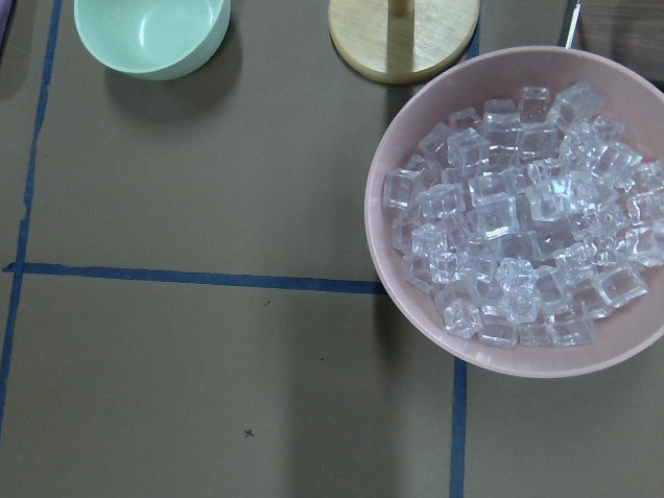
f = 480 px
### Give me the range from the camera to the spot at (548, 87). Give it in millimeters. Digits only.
325

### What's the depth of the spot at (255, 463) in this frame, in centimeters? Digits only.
39.3

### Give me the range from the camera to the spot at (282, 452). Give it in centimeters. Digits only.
39.1

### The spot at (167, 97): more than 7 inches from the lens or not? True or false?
True.

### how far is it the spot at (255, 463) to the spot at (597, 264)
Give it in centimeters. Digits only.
29.8

